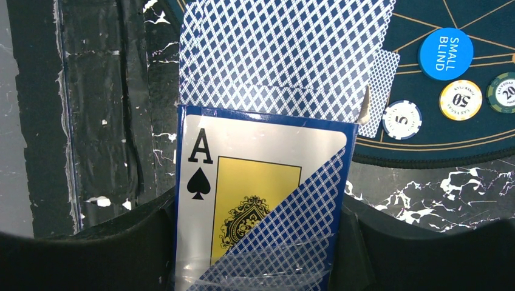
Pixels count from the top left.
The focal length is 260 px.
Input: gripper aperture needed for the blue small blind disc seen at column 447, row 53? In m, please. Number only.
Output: 0.052
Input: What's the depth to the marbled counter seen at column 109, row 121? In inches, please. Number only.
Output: 11.5
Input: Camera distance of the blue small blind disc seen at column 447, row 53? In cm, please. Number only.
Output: 25.5
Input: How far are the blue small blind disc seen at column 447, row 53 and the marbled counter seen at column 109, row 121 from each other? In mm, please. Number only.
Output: 358
